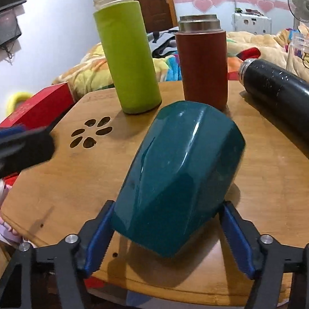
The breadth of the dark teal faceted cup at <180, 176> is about 61 mm.
